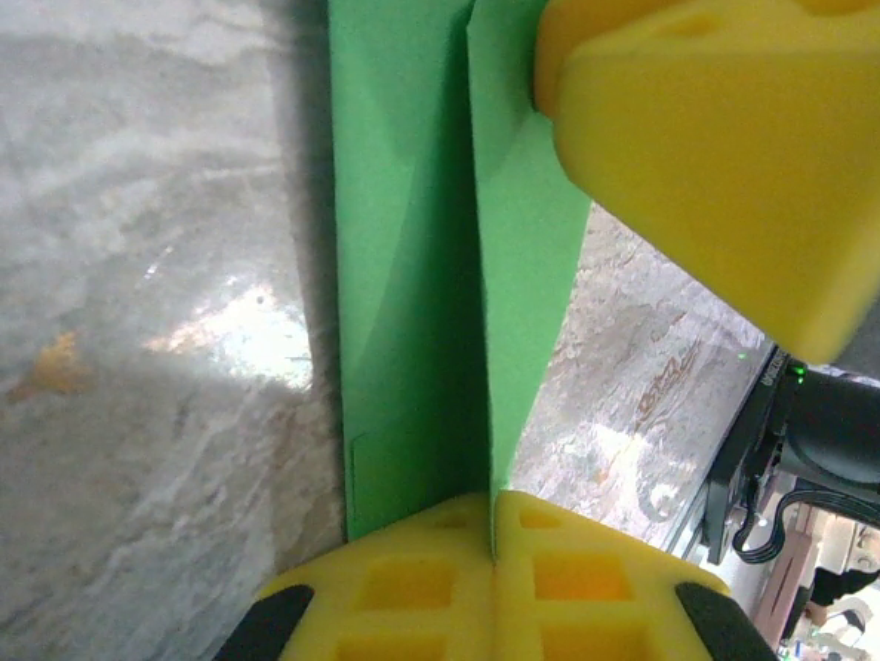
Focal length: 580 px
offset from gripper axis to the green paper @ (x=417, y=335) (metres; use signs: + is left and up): (0.009, 0.037)
